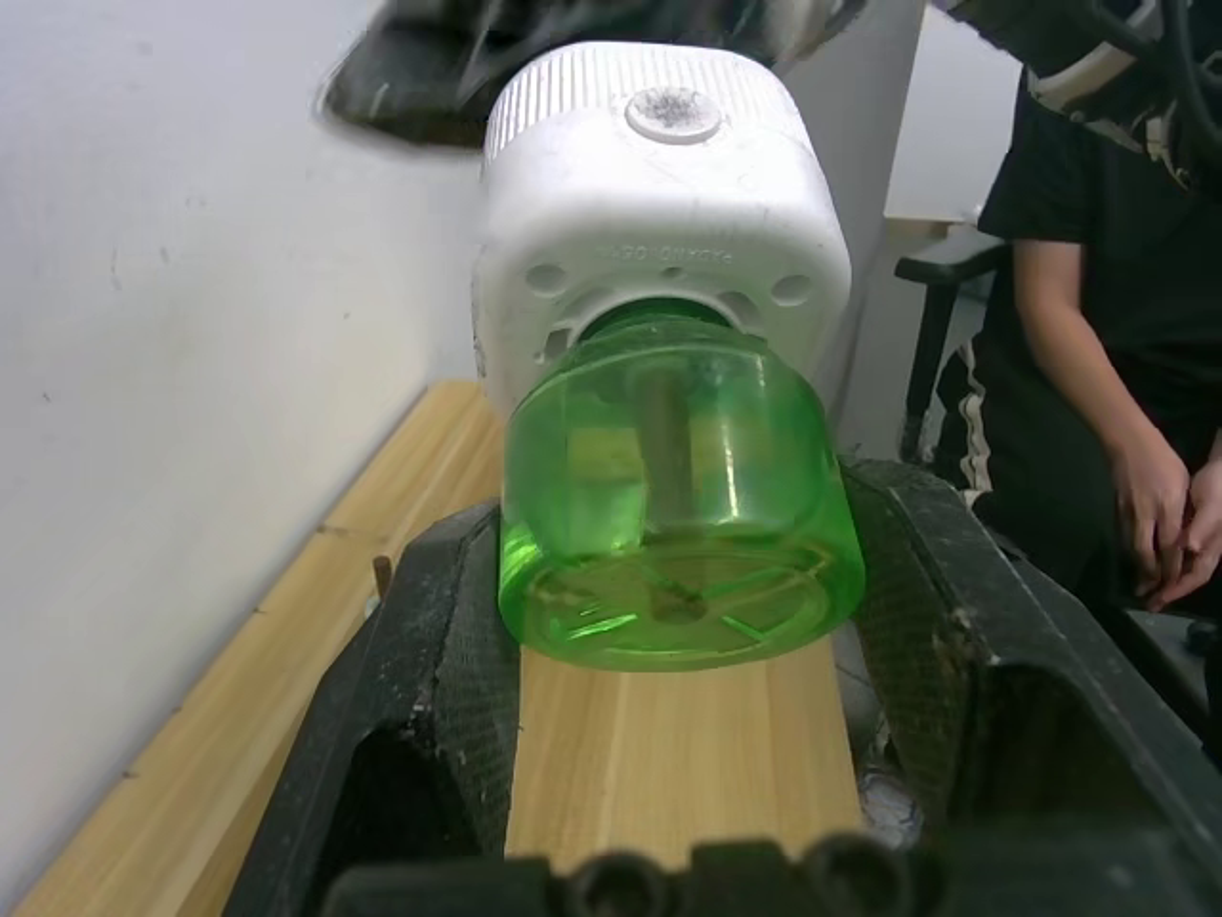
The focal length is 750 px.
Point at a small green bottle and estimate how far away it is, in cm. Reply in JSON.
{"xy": [680, 535], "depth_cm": 7.6}
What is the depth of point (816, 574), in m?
0.081
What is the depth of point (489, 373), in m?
0.110
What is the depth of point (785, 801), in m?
0.303
